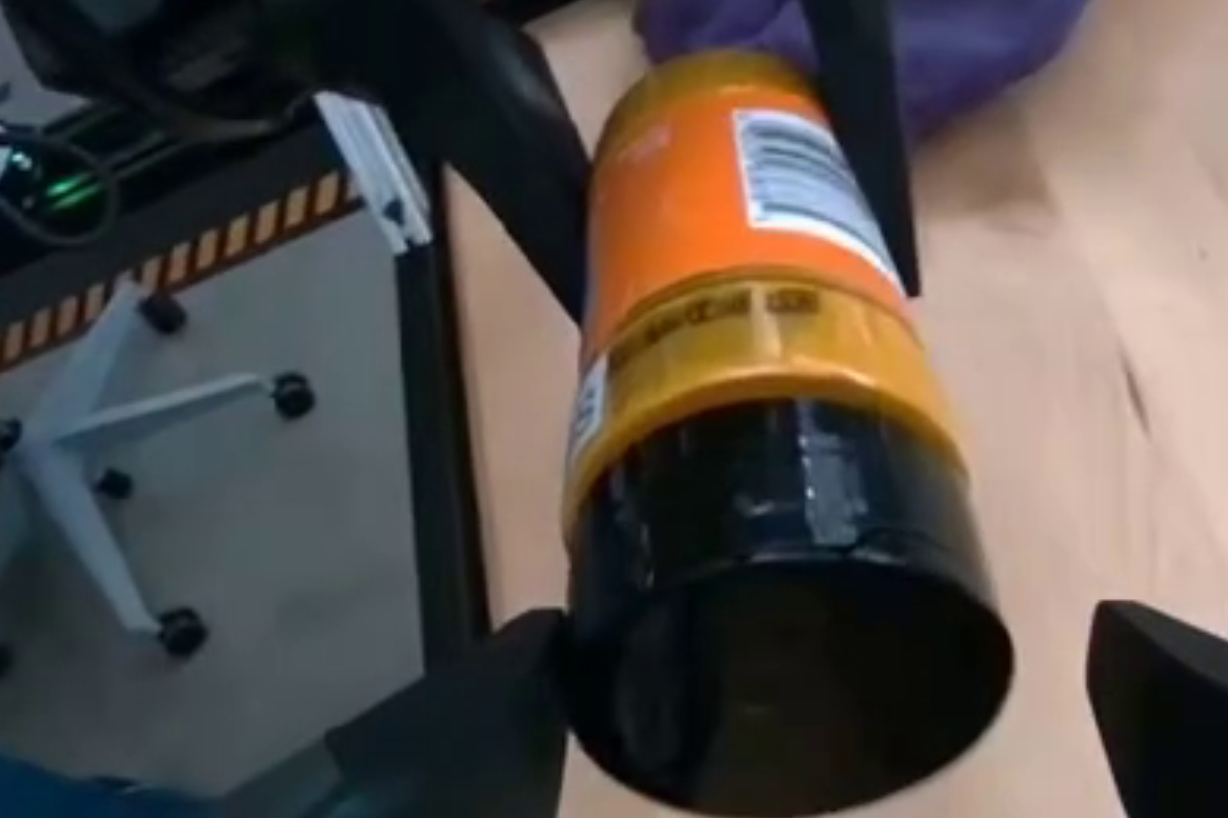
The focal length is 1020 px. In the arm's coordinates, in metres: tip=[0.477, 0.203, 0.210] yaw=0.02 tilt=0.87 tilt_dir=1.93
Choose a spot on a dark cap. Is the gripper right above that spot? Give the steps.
Dark cap: at (787, 630)
Spot straight below the gripper: (828, 649)
Offset right in the picture ≈ 0.001 m
Offset up in the picture ≈ -0.002 m
Picture right, in the arm's axes = (cos(yaw), sin(yaw)) = (cos(0.02), sin(0.02)) = (1.000, 0.020)
Picture up, in the arm's axes = (-sin(yaw), cos(yaw)) = (-0.020, 1.000)
Move = offset right * picture right + offset up * picture up = 0.001 * (1.000, 0.020) + (-0.002) * (-0.020, 1.000) = (0.001, -0.002) m
Target = tip + move = (0.477, 0.203) + (0.001, -0.002) = (0.478, 0.201) m
Length of the move = sqrt(0.001^2 + (-0.002)^2) = 0.002 m
Lined up (within 0.02 m)? 0.002 < 0.02, so yes
